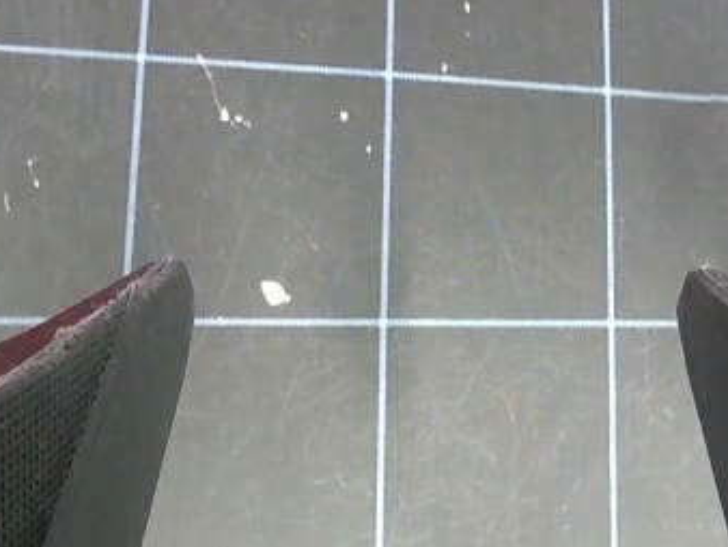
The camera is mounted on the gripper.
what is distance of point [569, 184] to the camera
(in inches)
~14.9 in
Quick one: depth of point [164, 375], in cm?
~14.4 cm
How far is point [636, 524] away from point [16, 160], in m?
~0.303 m
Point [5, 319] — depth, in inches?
~13.5 in
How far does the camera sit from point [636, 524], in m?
~0.376 m
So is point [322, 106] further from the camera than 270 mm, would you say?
yes
